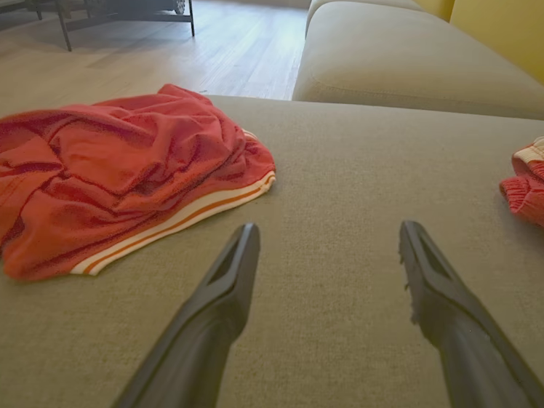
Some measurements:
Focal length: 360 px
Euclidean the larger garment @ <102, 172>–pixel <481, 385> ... 25.3 cm
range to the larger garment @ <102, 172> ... 25.8 cm
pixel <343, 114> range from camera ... 41.7 cm
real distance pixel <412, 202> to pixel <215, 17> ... 258.2 cm
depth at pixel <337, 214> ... 26.6 cm
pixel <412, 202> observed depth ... 27.4 cm
